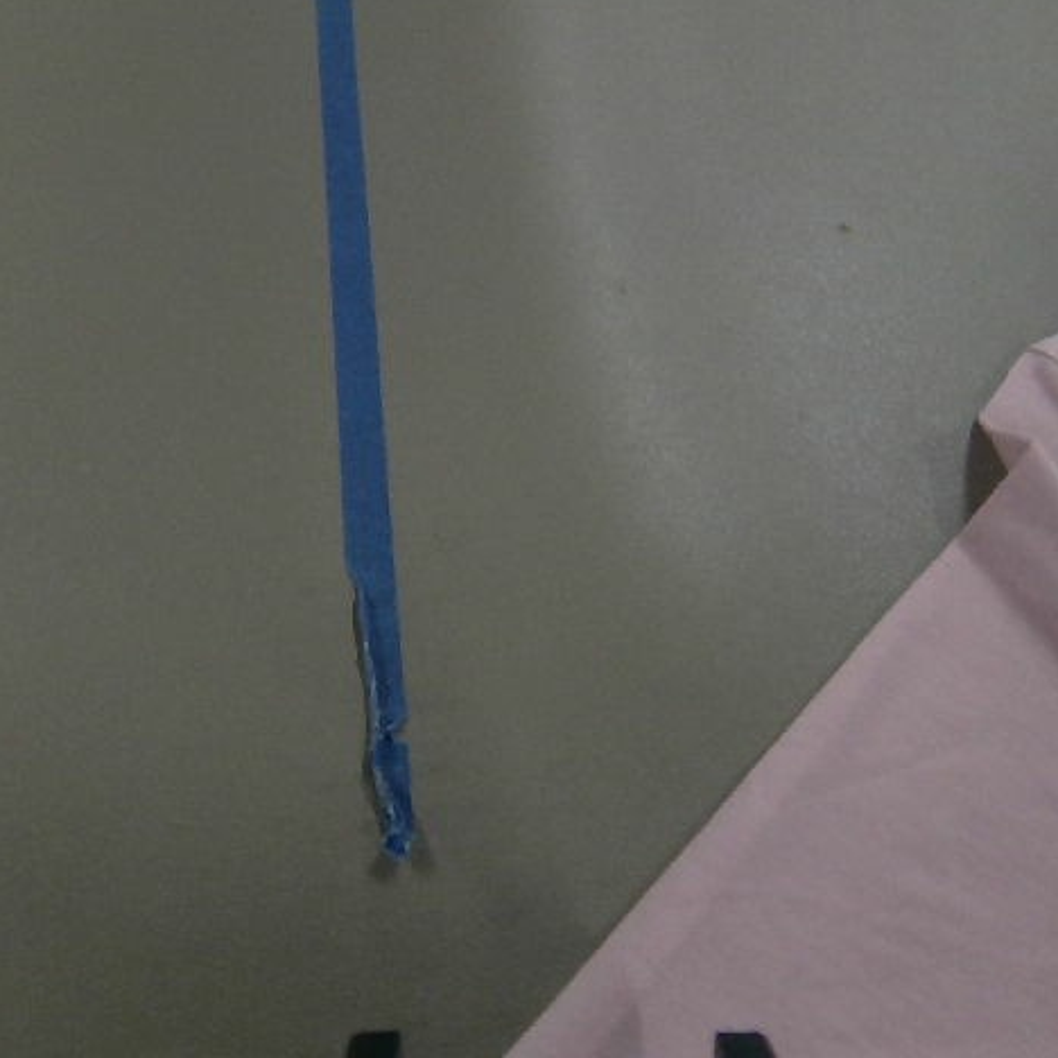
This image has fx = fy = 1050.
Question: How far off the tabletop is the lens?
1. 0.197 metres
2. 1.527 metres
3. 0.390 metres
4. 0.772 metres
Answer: 1

